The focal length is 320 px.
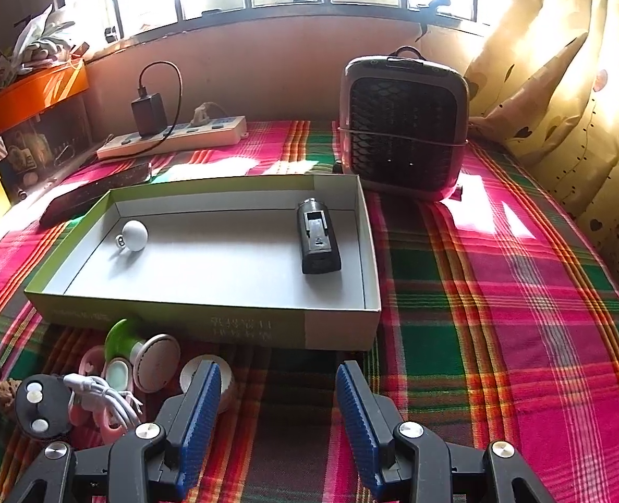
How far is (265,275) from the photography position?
0.724ft

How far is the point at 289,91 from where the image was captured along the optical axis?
53.9cm

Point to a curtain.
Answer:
[591,95]

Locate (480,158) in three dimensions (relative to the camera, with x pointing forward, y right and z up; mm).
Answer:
(420, 257, 145)

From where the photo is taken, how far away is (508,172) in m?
0.389

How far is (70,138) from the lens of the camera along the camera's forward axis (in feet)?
1.659

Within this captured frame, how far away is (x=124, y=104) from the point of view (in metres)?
0.558

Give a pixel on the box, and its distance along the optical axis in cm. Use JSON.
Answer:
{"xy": [199, 324], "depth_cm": 16.2}

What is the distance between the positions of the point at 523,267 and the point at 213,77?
57.9 cm

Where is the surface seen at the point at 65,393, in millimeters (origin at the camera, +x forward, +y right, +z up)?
(132, -140, -79)

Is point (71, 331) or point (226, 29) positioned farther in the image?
point (226, 29)

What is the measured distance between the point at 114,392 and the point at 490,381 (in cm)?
19.7

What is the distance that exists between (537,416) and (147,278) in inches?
11.04

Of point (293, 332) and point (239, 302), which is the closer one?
point (293, 332)

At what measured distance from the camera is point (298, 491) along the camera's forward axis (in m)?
0.113

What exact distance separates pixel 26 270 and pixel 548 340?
46.9 cm

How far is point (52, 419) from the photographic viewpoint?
0.377 feet

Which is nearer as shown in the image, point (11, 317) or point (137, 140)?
point (11, 317)

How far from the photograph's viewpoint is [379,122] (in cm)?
26.2

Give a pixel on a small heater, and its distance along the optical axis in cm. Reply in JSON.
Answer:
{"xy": [403, 126], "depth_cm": 25.6}
